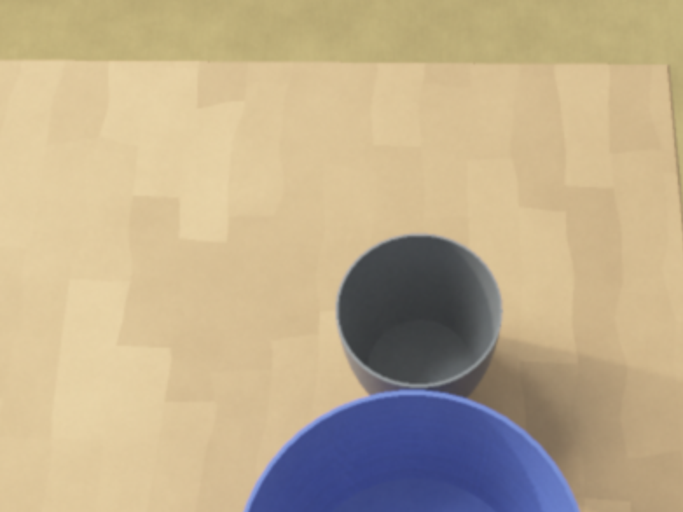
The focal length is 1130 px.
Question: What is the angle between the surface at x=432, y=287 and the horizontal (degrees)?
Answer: 81

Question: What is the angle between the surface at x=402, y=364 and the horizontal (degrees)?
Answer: 0

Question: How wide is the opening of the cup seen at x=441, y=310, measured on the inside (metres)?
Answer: 0.07

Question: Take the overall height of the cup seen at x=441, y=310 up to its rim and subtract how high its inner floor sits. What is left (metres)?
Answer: 0.07

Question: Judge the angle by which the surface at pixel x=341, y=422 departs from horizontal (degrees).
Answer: 85

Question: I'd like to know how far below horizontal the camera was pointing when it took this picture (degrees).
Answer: 64

